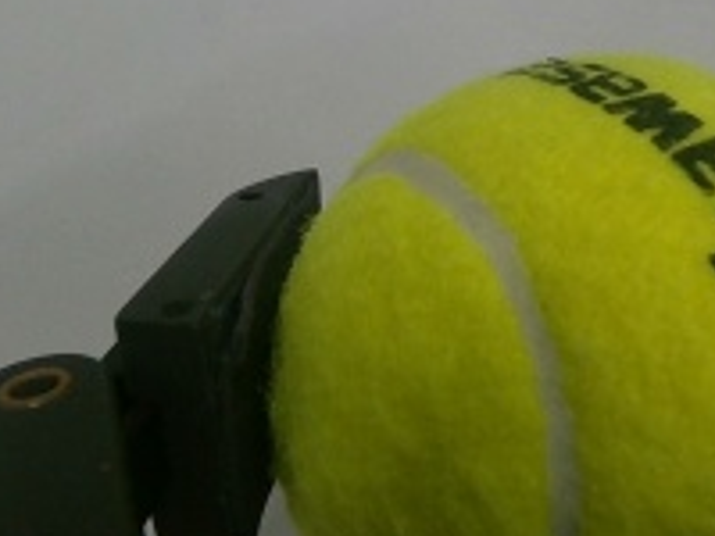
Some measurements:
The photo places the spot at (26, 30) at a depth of 0.173 meters.
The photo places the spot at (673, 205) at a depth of 0.058 meters.
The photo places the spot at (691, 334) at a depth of 0.055 meters.
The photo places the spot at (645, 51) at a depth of 0.194 meters.
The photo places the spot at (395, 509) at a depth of 0.067 meters.
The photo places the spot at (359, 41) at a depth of 0.183 meters.
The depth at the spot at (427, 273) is 0.064 meters.
